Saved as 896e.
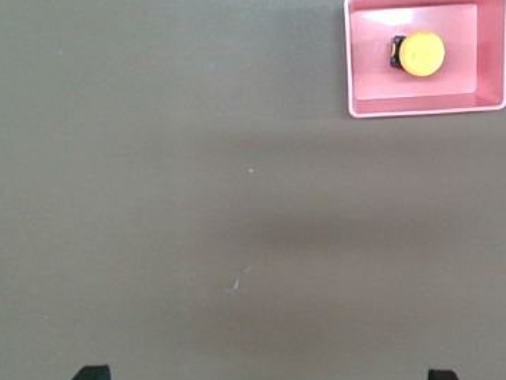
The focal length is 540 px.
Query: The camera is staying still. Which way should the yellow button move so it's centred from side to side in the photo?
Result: left
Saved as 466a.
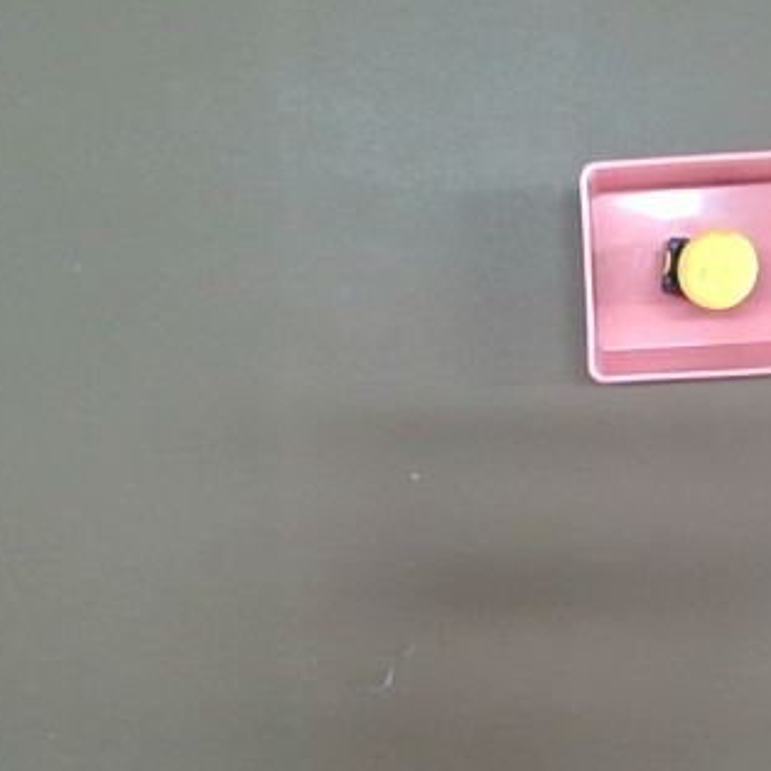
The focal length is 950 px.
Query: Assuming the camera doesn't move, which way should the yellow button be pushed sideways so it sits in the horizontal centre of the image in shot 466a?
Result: left
